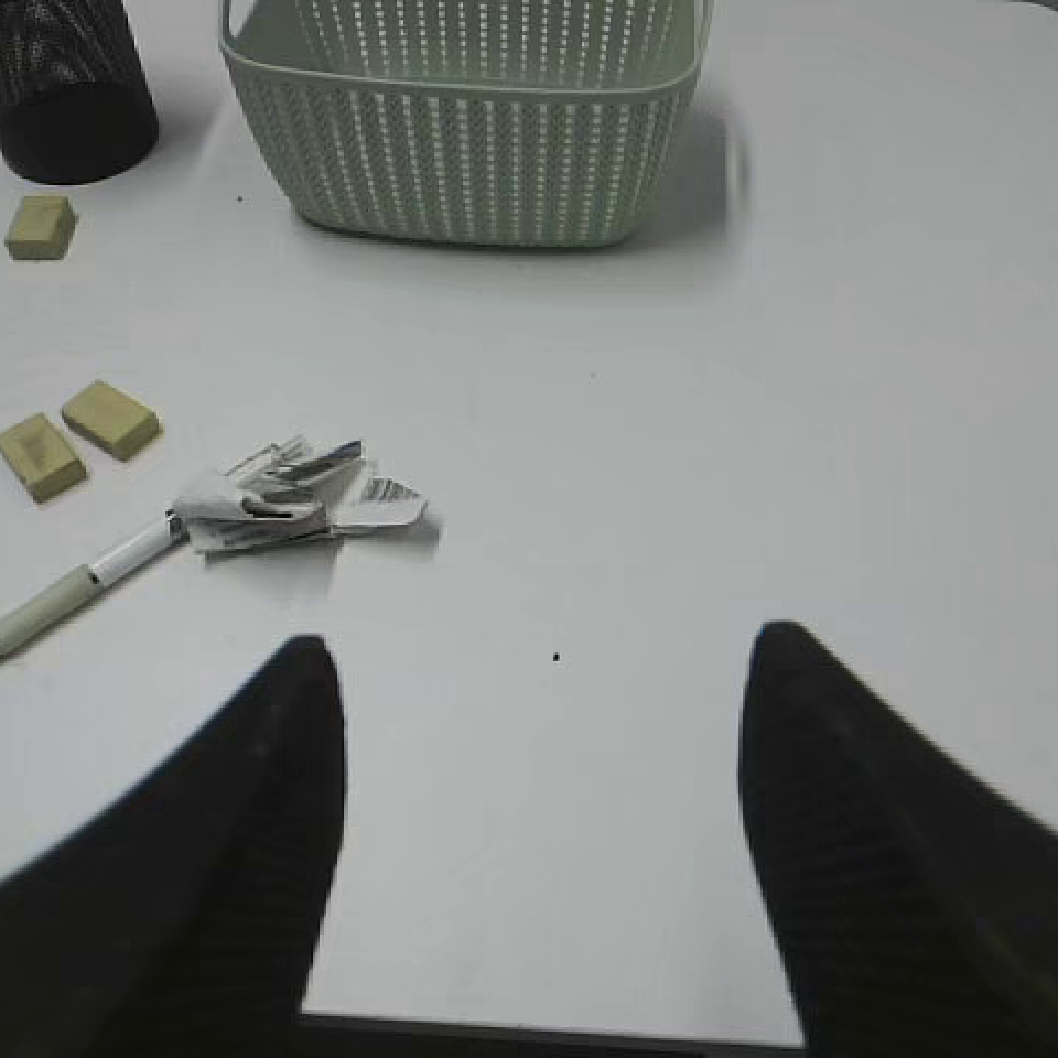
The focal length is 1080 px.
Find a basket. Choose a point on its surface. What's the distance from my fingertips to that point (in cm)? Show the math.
Where the fingertips would meet: at (547, 714), depth: about 12.1 cm
Basket: at (466, 111), depth: about 44.0 cm
Ahead = object depth - fingertip depth = 44.0 - 12.1 = 31.9 cm
Right of the fingertips: about -3.6 cm
Down from the fingertips: about -17.8 cm
Straight-line distance = sqrt(ahead^2 + right^2 + down^2) = sqrt(31.9^2 + (-3.6)^2 + (-17.8)^2) = 36.7 cm
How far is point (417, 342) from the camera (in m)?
0.47
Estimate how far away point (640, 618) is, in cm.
38.7
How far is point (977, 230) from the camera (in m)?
0.52
